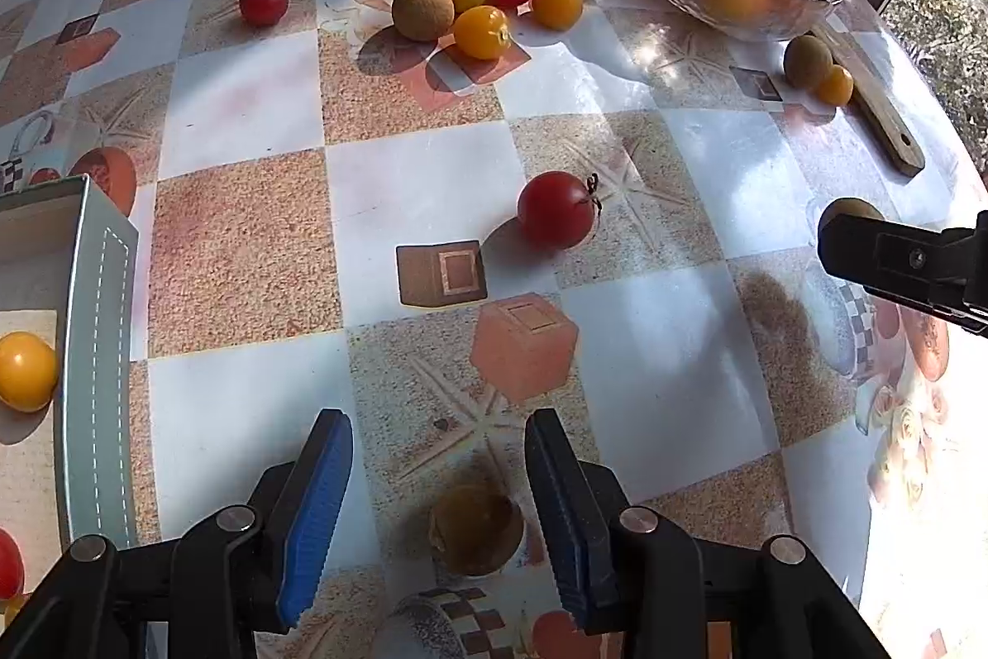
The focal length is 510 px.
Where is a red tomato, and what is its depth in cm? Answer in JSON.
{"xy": [555, 209], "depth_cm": 13.9}
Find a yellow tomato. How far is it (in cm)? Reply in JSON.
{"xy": [21, 362], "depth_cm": 11.5}
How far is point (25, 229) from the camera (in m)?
0.13
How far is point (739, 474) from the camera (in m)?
0.13
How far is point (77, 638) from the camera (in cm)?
4.4
